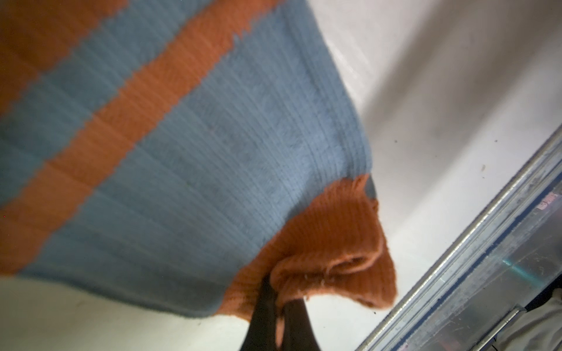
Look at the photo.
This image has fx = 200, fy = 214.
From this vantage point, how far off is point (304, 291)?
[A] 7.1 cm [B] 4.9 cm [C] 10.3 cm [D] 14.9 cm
[A]
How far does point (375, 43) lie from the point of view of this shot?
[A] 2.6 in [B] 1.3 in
[A]
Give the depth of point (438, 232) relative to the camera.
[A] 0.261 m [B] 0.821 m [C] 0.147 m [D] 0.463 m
[C]
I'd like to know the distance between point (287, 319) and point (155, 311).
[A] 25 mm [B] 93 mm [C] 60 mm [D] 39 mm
[C]
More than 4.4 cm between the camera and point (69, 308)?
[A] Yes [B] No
[A]
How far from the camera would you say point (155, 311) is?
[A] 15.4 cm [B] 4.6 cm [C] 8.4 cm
[C]
